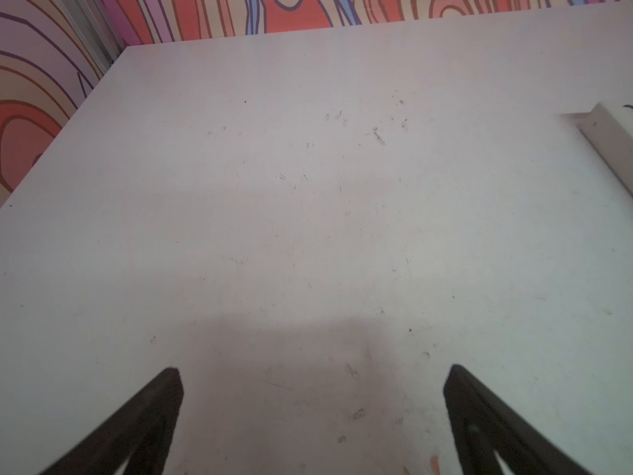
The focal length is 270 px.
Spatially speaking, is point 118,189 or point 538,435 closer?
point 538,435

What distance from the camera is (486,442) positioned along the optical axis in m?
0.078

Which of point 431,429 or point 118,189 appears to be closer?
point 431,429

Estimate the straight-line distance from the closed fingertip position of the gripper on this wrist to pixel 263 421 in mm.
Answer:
43

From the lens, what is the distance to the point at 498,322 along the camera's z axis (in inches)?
5.42

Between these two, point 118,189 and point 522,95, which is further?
point 522,95

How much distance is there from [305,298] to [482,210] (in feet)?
0.412

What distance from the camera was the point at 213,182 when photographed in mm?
204

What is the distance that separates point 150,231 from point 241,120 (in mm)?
126

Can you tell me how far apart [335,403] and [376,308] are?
48mm

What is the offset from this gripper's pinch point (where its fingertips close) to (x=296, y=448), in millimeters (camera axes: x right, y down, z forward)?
(-5, 35, 20)

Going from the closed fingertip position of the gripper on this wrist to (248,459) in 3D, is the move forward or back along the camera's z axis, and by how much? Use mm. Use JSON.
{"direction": "forward", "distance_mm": 19}

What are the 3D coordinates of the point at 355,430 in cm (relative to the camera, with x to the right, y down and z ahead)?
(1.7, 7.8, 11.7)

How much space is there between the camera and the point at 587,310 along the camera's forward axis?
0.138 m

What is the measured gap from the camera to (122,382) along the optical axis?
132mm

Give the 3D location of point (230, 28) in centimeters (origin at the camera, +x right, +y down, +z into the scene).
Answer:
(-12.2, -27.4, 36.4)

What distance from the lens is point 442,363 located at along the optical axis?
0.129 m

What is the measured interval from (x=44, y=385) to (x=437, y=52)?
0.407m

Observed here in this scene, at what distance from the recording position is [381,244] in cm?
16.6

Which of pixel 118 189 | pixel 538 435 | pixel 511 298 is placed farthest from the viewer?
pixel 118 189

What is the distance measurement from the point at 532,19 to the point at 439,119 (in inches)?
8.93

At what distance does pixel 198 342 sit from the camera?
0.461 ft

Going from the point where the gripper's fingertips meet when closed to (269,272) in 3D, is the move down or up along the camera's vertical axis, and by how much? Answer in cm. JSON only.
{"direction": "up", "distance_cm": 3.0}

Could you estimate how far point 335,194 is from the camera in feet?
0.623

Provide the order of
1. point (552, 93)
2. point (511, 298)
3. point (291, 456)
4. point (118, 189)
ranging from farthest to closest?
point (552, 93) > point (118, 189) > point (511, 298) > point (291, 456)

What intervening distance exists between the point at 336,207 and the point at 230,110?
15.5cm

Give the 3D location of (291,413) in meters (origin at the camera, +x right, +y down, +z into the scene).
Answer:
(-0.012, 0.075, 0.122)
